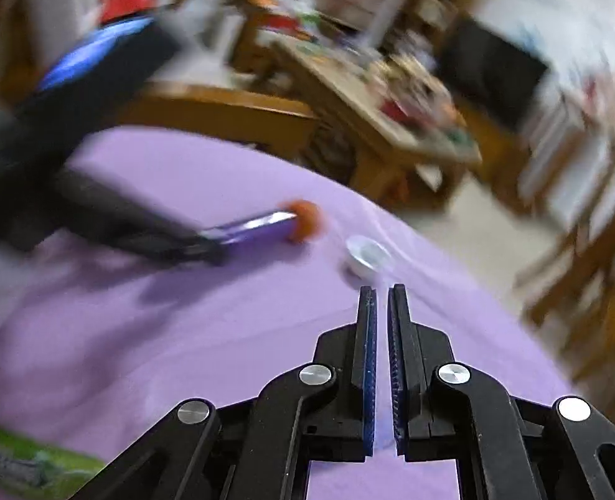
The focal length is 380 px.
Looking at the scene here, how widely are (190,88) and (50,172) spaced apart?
860mm

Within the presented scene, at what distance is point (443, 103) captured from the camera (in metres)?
1.897

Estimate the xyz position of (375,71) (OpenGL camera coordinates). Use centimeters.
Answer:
(38.3, 106.8, -212.3)

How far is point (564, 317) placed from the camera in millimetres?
1930

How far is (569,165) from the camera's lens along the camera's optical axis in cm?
264.5

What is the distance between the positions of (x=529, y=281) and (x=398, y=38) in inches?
125.35

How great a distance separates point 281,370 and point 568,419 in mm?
203

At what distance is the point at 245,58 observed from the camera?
8.958ft

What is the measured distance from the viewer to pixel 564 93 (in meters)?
2.326

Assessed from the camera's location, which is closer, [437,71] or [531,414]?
[531,414]

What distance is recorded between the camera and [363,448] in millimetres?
69

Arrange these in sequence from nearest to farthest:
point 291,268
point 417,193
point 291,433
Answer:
point 291,433 < point 291,268 < point 417,193

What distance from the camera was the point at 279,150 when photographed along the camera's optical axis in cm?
108.2

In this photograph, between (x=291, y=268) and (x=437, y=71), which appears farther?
(x=437, y=71)

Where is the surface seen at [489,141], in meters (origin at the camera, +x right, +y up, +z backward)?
(1.528, 0.910, -2.916)

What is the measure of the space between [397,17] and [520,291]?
11.375ft

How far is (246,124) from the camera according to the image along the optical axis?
0.969 metres

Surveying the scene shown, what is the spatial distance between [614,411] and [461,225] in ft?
4.936

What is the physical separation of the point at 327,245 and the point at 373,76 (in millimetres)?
2024

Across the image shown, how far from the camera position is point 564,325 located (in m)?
1.857

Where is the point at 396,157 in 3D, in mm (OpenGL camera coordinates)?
(392, 411, -1657)

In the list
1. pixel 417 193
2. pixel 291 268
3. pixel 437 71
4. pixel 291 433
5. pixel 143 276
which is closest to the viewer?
pixel 291 433

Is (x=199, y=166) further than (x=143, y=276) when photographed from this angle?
Yes
